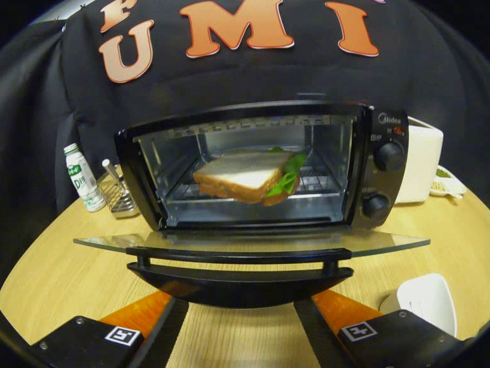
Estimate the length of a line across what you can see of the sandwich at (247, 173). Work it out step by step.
Physical size: about 12.3 cm
Edges: (201, 166), (299, 181)
Apparent size = sqrt((299 - 201)^2 + (181 - 166)^2) = 99 px
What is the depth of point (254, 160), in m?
0.254
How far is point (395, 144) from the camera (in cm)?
15.9
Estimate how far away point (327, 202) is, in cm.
26.1
